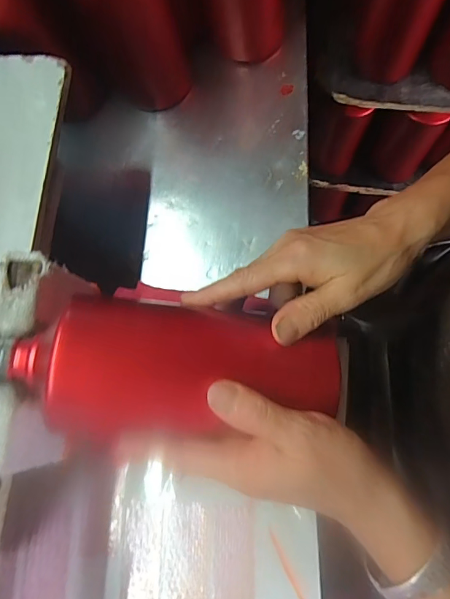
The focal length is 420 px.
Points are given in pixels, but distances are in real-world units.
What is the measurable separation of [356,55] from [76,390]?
0.522 metres

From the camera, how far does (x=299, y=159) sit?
408 mm

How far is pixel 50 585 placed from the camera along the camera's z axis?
35.5 centimetres

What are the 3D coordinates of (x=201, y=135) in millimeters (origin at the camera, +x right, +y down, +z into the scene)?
(-23, -178, 433)

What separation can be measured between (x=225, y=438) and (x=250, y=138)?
1.016ft

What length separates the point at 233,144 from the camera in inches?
16.77

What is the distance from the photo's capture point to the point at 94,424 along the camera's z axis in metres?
0.240

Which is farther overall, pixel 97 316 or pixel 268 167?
pixel 268 167

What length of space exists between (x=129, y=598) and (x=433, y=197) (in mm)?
380

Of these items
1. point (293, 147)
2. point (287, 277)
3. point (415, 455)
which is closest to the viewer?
point (287, 277)

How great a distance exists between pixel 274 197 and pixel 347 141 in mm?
322

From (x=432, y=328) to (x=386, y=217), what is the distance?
3.61 inches

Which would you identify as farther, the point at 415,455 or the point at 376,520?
the point at 415,455

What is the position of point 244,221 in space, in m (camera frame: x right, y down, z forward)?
(0.020, -0.080, 0.406)

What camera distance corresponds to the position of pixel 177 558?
0.350 meters

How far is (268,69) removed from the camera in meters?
0.435

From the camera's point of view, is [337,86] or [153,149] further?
[337,86]

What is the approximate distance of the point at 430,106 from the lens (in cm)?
49.3

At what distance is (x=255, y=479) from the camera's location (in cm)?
23.8

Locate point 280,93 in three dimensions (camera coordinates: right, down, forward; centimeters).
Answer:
(6.1, -22.5, 42.9)

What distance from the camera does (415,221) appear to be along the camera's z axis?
26.8 centimetres

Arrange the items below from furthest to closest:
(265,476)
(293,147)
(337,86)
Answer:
(337,86), (293,147), (265,476)

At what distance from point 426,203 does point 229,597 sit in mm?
327
